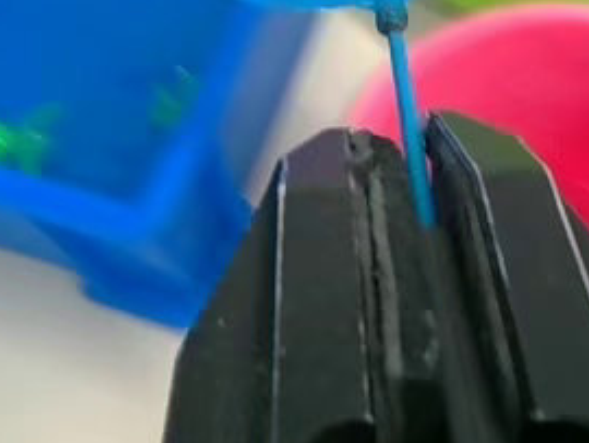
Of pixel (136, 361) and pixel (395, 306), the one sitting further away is pixel (136, 361).
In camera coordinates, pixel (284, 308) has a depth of 6.3 cm.
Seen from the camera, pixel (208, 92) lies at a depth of 22.5 cm.
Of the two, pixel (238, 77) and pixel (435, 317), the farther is pixel (238, 77).
